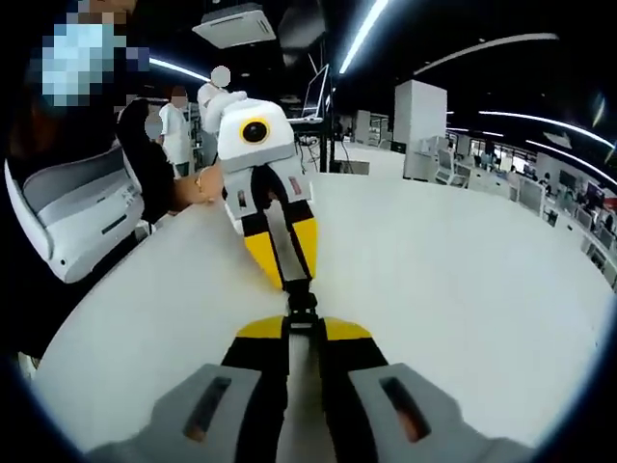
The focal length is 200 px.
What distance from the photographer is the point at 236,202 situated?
0.18 m

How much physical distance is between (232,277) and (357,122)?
5.69 meters

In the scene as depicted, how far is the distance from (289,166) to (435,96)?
5161 millimetres

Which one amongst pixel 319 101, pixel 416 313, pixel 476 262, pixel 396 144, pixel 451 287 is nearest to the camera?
pixel 416 313

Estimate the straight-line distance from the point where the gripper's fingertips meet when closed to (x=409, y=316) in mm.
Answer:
67

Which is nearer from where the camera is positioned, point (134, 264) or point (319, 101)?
point (134, 264)

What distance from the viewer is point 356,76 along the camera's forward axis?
3.91 meters

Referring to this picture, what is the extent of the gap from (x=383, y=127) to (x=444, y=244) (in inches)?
219.50

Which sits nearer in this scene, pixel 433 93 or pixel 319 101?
pixel 319 101

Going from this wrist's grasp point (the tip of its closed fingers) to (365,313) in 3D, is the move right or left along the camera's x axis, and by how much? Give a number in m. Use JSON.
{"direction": "right", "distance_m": 0.032}

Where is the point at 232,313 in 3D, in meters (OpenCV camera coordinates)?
(-0.057, 0.062, 0.137)

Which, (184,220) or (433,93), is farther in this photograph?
(433,93)

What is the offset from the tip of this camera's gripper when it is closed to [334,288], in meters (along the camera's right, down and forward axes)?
(0.010, -0.006, 0.039)

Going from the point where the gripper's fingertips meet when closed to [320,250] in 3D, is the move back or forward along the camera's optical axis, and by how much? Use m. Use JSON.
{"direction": "forward", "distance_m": 0.094}

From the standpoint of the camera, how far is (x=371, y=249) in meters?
0.23

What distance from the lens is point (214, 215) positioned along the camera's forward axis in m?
0.31

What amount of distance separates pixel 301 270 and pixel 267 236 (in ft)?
0.15

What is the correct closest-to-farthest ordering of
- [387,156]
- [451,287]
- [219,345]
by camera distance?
[219,345] → [451,287] → [387,156]

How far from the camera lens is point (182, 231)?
25.3 cm

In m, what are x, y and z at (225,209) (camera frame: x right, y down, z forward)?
(-0.146, -0.037, 0.334)

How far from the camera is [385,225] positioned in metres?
0.28

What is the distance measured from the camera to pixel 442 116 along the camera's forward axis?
11.140 feet

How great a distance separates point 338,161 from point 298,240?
2037 millimetres

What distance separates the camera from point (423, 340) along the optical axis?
0.366 ft

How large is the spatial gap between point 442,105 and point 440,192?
15.676ft

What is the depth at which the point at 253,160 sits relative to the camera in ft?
0.59

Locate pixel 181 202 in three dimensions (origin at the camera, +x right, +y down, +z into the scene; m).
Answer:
(-0.264, -0.060, 0.362)
